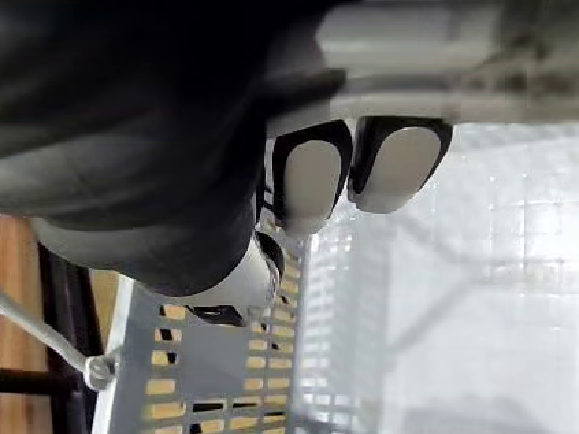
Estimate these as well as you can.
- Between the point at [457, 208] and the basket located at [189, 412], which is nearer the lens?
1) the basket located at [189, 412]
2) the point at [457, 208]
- 1
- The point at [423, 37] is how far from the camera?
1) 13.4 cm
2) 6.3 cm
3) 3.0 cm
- 2
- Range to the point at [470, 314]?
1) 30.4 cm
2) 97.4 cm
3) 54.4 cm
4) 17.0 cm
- 1
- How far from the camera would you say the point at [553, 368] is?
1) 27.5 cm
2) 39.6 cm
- 1
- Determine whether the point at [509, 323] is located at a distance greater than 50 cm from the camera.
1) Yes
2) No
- 2
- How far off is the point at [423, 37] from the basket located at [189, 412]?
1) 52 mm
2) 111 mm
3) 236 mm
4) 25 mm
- 3
